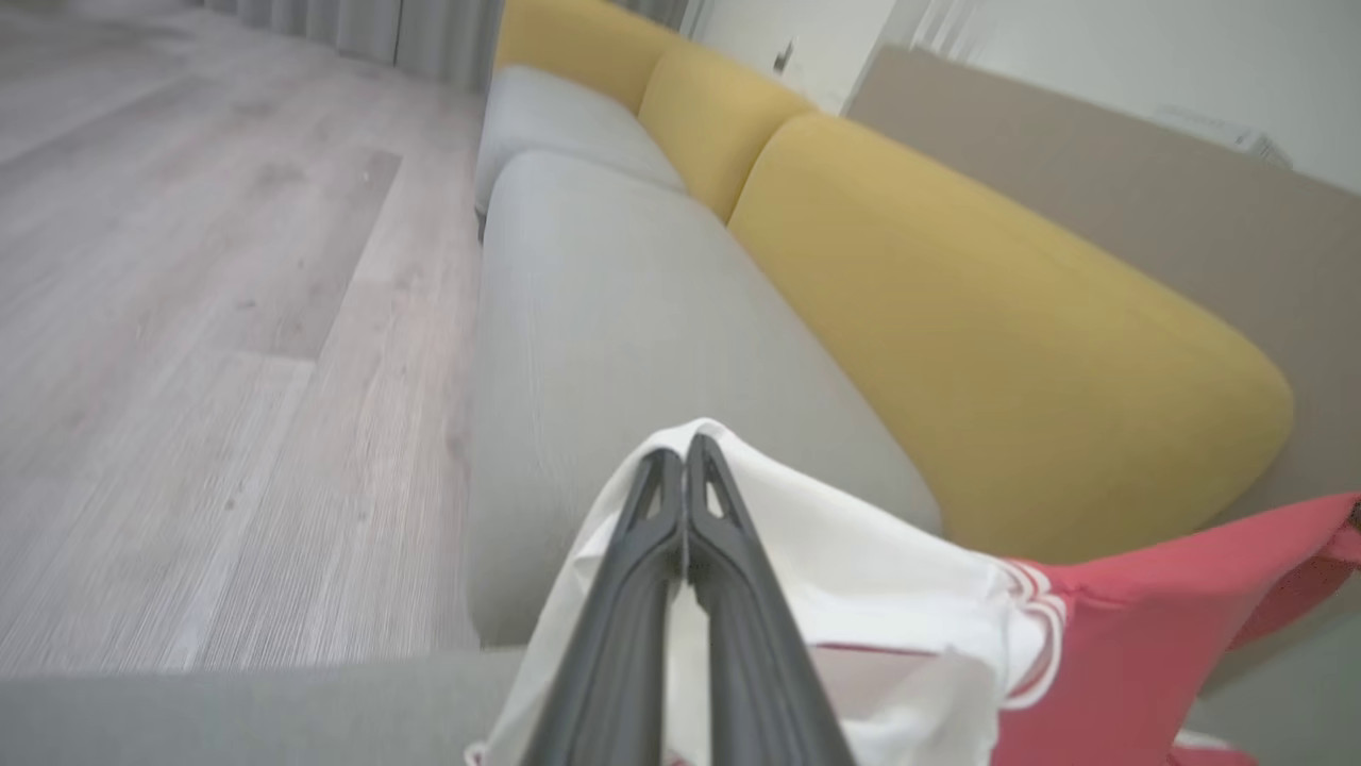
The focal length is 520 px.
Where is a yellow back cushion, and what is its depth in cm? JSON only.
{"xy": [1079, 405], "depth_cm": 61.2}
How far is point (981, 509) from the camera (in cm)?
69.7
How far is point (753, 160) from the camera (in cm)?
141.6
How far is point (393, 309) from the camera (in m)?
1.13
